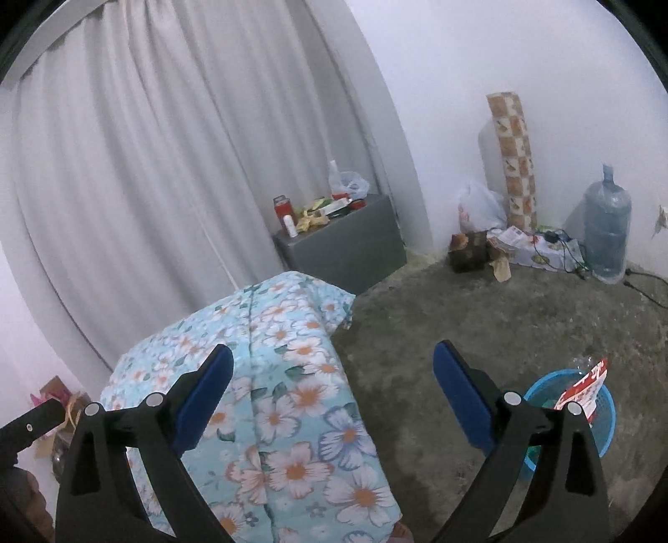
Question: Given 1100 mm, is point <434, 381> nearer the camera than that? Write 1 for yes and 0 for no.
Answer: 1

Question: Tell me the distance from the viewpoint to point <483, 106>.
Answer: 1071 mm

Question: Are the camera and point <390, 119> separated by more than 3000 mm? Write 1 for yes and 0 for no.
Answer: 0

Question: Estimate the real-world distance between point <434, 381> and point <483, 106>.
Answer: 1481 mm

